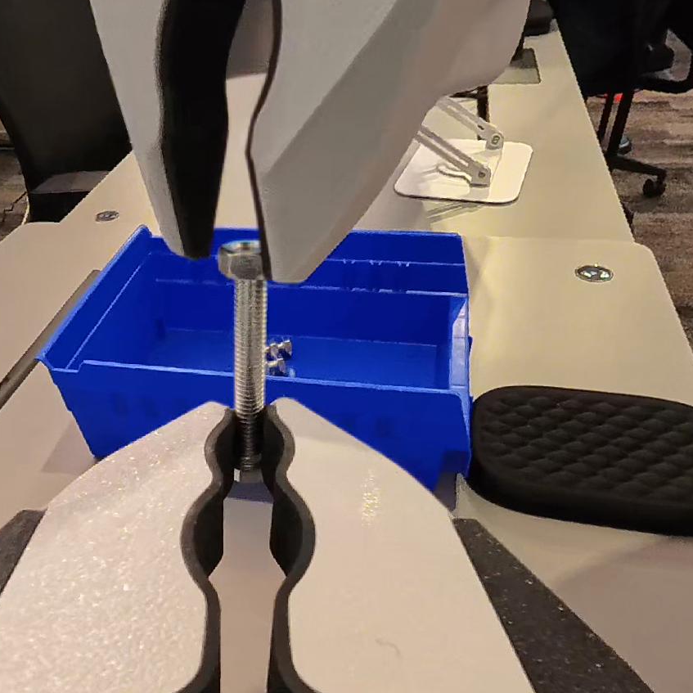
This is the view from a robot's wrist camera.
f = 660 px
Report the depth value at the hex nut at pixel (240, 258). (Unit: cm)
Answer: 11.4 cm
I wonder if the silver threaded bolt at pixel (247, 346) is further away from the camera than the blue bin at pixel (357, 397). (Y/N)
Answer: N
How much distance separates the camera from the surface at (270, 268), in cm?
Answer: 11.2 cm
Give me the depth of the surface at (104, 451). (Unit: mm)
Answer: 487 mm
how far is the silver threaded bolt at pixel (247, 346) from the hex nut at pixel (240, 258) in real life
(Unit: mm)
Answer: 16 mm
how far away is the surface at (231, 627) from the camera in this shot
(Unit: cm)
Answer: 37.1 cm
